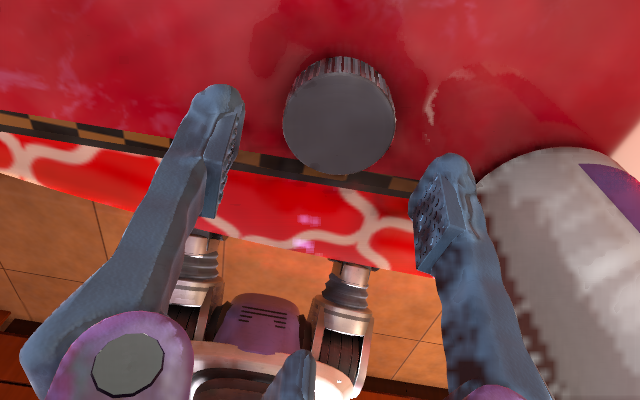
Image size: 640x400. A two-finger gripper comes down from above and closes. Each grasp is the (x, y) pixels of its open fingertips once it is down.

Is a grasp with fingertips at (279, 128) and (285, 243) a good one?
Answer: No

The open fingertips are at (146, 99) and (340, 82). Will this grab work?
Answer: No

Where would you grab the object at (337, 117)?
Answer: [[261, 107], [416, 114]]

